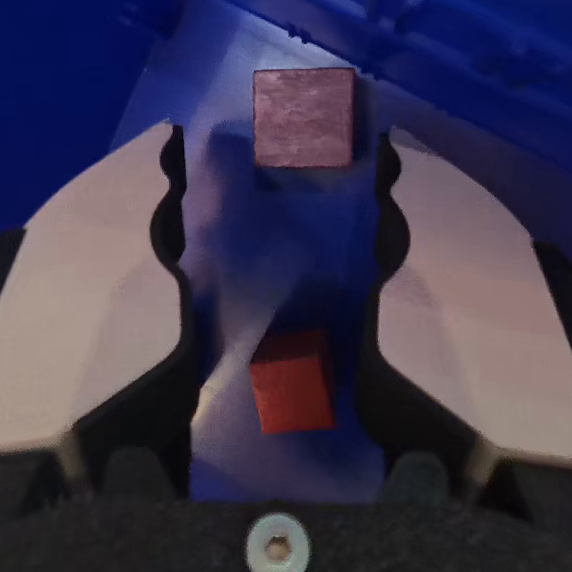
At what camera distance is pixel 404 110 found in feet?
0.483

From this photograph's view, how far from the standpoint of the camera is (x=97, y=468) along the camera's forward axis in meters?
0.071

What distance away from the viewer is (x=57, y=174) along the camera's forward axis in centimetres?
14.7

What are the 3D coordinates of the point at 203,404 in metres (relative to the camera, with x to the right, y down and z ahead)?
(-0.026, 0.035, 0.183)

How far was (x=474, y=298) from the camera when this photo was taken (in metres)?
0.083

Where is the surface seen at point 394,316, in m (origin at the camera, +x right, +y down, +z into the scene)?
(0.015, 0.003, 0.080)

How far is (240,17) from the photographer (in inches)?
5.75

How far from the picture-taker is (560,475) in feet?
0.216

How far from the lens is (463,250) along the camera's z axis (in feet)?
0.296

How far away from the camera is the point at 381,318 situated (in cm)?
8.0

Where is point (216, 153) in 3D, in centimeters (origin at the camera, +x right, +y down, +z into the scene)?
(-2.1, -4.0, 15.9)

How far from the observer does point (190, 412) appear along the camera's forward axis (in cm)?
8.3
